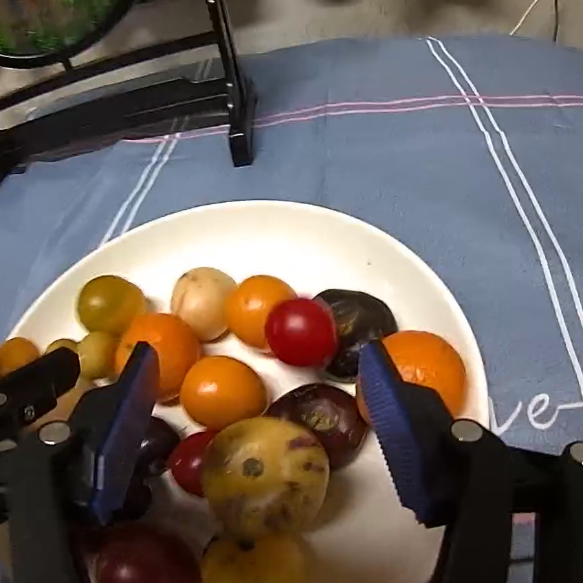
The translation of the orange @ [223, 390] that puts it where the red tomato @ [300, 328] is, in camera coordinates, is 0.032m right, 0.027m up and 0.002m forward.
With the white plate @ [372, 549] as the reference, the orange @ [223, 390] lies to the left in the picture.
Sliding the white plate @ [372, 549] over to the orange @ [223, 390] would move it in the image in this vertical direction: up.
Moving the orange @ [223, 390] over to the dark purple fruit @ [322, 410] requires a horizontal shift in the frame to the right.
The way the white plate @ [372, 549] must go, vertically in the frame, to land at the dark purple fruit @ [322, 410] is up.
